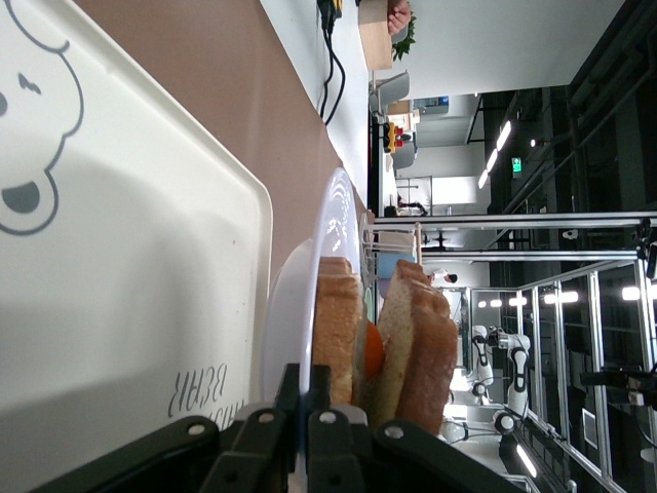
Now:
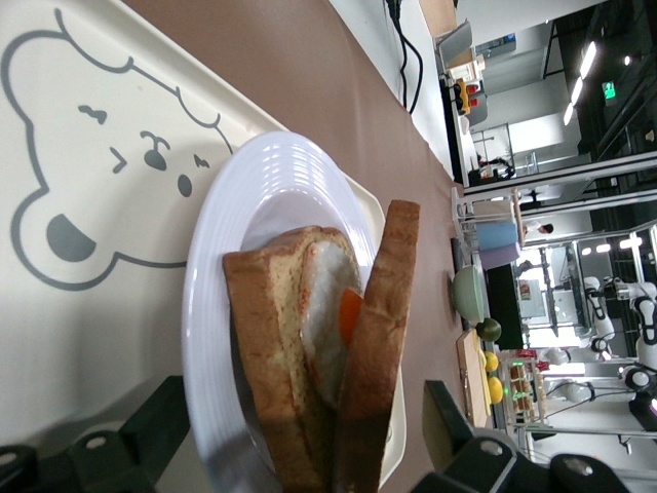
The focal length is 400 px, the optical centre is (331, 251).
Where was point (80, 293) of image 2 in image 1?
out of view
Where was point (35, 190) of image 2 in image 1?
out of view
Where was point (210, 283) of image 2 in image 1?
out of view
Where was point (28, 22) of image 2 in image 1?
out of view
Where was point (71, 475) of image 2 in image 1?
on the gripper
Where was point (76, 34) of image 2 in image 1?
out of view
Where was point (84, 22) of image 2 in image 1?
out of view
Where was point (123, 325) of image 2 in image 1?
out of view
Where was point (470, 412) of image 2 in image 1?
hidden
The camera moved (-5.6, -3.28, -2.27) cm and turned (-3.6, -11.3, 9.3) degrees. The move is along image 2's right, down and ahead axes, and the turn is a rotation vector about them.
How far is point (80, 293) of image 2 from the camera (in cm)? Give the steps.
Match in image 1: out of view, so can't triangulate
Depth ~ 13.5 cm
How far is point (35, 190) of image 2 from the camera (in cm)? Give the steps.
Match in image 1: out of view, so can't triangulate
Depth ~ 12.7 cm
